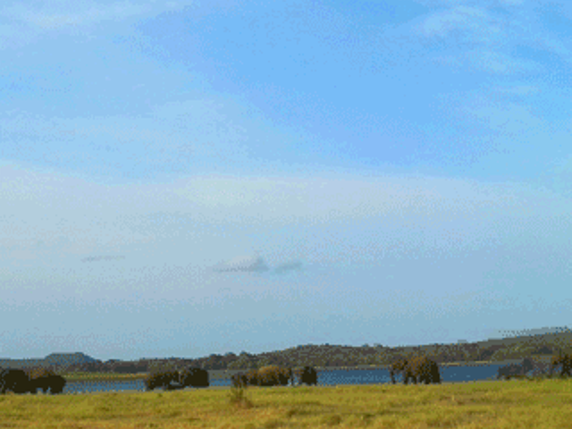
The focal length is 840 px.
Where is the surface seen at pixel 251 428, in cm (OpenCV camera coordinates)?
(-77, 489, 1897)

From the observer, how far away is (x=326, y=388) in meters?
42.6

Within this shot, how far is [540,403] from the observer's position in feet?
83.0

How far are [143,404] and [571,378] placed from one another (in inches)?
1054

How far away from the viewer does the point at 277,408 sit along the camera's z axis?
24949 millimetres

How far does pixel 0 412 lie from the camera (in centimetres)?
2719

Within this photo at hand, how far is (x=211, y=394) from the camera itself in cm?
3591

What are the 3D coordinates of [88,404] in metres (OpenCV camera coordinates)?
(-6.97, 6.84, 30.22)

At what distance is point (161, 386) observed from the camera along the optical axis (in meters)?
63.5

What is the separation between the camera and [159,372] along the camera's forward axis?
6238 cm

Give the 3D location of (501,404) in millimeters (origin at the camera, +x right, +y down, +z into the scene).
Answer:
(6686, 5934, 25271)

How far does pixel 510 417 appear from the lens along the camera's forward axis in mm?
20065

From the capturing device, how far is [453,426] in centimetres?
1830
